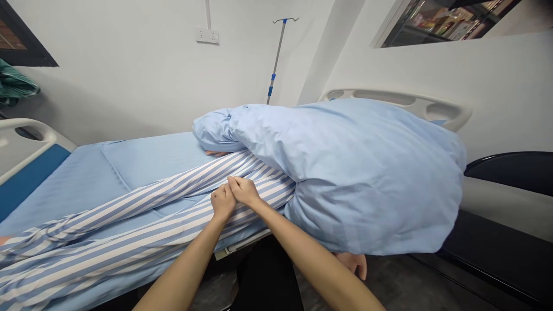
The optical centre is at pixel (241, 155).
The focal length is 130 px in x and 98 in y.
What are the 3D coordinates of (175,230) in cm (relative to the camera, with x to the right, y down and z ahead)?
(-16.4, 24.5, 33.1)

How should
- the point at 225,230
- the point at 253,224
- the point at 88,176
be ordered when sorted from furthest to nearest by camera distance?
the point at 88,176
the point at 253,224
the point at 225,230

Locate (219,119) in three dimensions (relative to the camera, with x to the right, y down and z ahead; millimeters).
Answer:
(-103, -211, 609)

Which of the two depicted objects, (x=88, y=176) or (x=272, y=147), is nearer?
(x=272, y=147)

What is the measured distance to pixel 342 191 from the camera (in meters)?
0.277

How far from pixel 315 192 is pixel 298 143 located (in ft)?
0.520

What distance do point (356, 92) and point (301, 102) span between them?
41.8 cm

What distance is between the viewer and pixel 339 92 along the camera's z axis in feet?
3.715

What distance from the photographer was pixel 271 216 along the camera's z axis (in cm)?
28.7

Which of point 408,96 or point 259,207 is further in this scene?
point 408,96

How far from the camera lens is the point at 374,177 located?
10.77 inches

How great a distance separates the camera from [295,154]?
0.333m

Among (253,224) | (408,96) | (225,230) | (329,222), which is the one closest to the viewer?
(329,222)

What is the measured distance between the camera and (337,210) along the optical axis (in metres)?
0.287

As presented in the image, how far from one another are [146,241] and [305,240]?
347 mm

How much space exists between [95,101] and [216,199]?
2186 millimetres

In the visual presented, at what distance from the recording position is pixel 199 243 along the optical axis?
252 millimetres

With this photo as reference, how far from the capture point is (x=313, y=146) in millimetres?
319

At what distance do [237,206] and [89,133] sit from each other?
5.264 feet

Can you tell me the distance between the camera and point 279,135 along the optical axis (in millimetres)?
380

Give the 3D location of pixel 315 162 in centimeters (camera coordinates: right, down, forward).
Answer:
(16.8, 2.2, 30.6)

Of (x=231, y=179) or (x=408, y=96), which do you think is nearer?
(x=231, y=179)

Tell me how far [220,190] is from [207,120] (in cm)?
46.3
